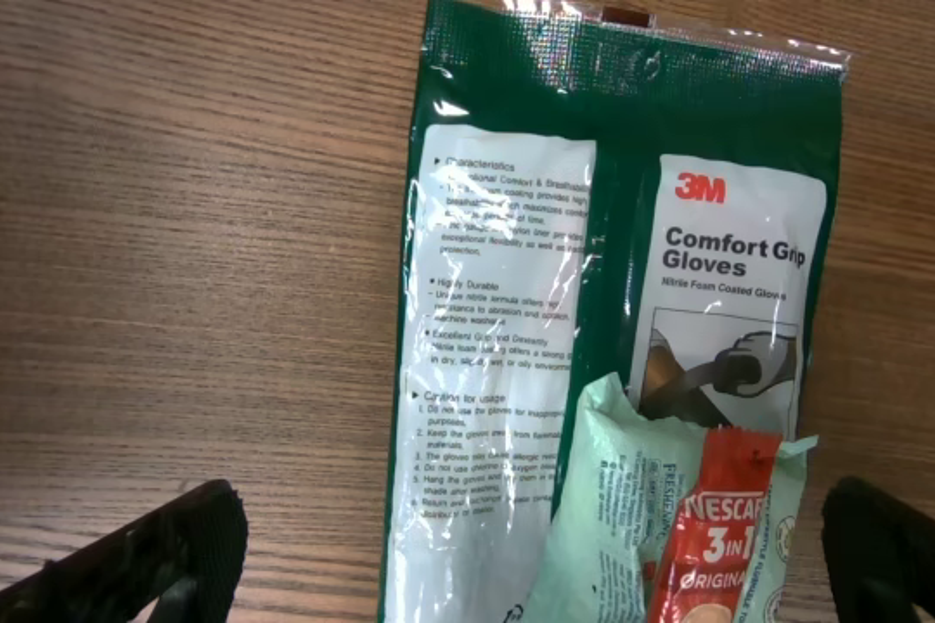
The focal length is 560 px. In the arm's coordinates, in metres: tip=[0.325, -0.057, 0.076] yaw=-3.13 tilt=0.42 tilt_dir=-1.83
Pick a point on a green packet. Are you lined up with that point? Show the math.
Green packet: at (627, 132)
Spot straight below the gripper: (504, 413)
Gap right in the image ≈ 0.037 m
Gap up in the image ≈ 0.086 m
Image right, in the arm's axes = (cos(yaw), sin(yaw)) = (cos(-3.13), sin(-3.13)) = (-1.000, -0.012)
Image up, in the arm's axes = (-sin(yaw), cos(yaw)) = (0.012, -1.000)
Move = gap right × image right + gap up × image up = 0.037 × (-1.000, -0.012) + 0.086 × (0.012, -1.000) = (-0.036, -0.086) m
Target = tip + move = (0.325, -0.057) + (-0.036, -0.086) = (0.289, -0.143) m
Length of the move = √((-0.036)² + (-0.086)²) = 0.093 m
Lined up (within 0.02 m)? 0.093 ≥ 0.02, so no
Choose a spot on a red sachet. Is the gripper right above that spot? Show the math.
Red sachet: at (703, 565)
Spot straight below the gripper: (504, 413)
Gap right in the image ≈ 0.045 m
Gap up in the image ≈ -0.027 m
Image right, in the arm's axes = (cos(yaw), sin(yaw)) = (cos(-3.13), sin(-3.13)) = (-1.000, -0.012)
Image up, in the arm's axes = (-sin(yaw), cos(yaw)) = (0.012, -1.000)
Move = gap right × image right + gap up × image up = 0.045 × (-1.000, -0.012) + (-0.027) × (0.012, -1.000) = (-0.045, 0.026) m
Target = tip + move = (0.325, -0.057) + (-0.045, 0.026) = (0.280, -0.031) m
Length of the move = √((-0.045)² + 0.026²) = 0.052 m
Lined up (within 0.02 m)? 0.052 ≥ 0.02, so no
